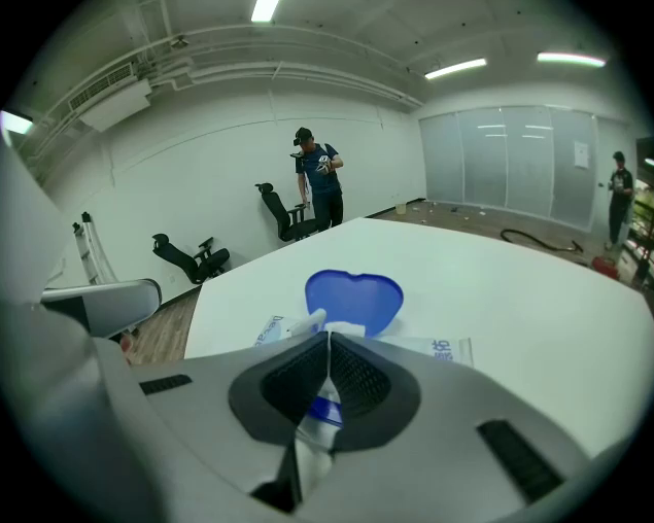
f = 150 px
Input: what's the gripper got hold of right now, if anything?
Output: a clear and white plastic-looking item with a blue band
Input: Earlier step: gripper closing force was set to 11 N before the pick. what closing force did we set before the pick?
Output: The closing force was set to 11 N.
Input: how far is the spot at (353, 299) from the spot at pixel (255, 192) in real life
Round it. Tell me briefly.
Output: About 2.3 meters, straight-line.
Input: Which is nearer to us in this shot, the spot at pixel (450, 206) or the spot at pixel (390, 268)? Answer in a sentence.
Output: The spot at pixel (390, 268) is closer to the camera.
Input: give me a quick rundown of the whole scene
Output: A gripper is working over a white table with a blue, rounded piece and some clear printed packaging on it. Behind the table there are two black office chairs and a person in a cap standing near a white wall. Another person in dark clothes stands at the far right by some frosted glass panels.
